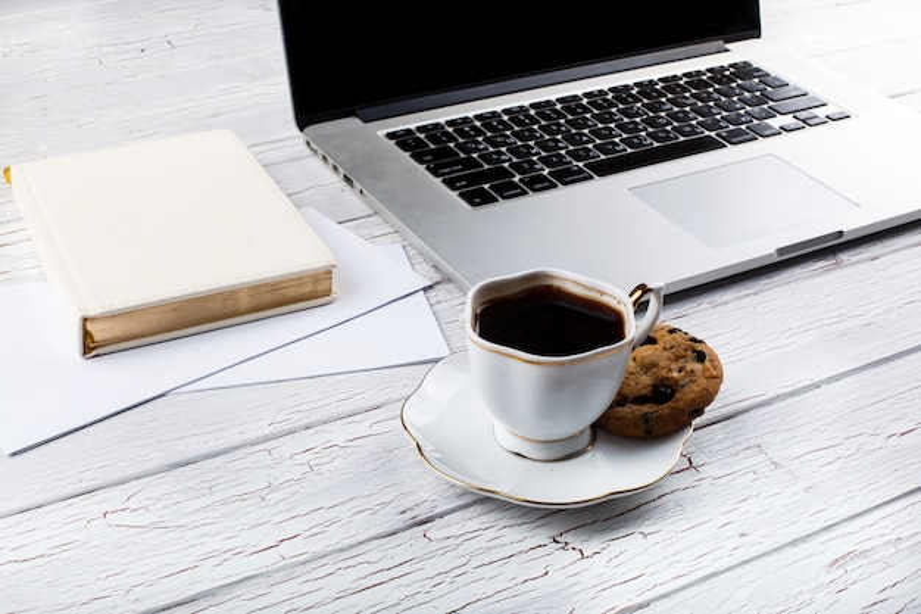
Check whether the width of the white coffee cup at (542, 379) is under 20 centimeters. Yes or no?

yes

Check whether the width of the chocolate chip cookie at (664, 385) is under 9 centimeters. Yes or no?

yes

